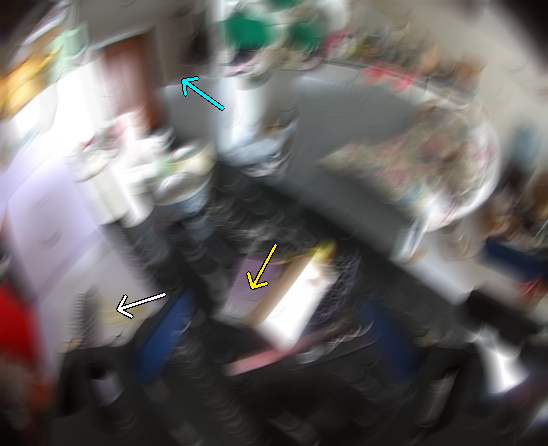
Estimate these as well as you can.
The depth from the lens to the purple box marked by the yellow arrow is 24cm.
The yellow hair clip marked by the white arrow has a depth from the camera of 21cm.
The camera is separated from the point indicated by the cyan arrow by 221cm.
